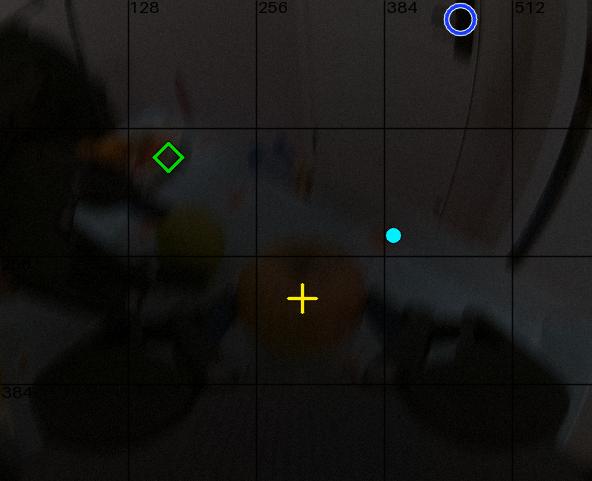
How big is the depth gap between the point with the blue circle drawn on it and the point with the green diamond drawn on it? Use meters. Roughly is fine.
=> 0.27
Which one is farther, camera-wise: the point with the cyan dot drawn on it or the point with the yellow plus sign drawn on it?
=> point with the cyan dot drawn on it
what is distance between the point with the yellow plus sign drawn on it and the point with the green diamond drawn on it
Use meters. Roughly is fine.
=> 0.29
